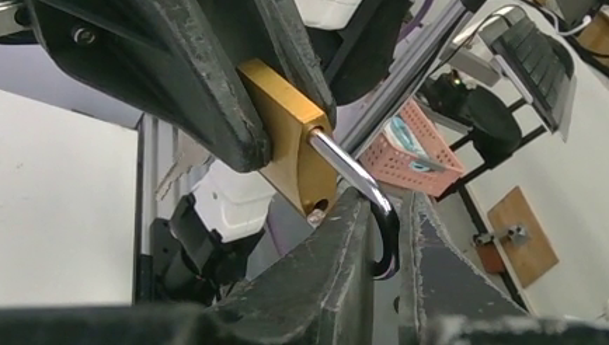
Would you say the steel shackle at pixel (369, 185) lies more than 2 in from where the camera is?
yes
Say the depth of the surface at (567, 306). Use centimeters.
around 250.6 cm
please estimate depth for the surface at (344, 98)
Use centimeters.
around 46.7 cm
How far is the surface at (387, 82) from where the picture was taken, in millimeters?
around 930 mm
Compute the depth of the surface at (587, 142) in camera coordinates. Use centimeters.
around 261.3 cm
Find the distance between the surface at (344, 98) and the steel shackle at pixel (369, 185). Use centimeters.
around 32.8 cm
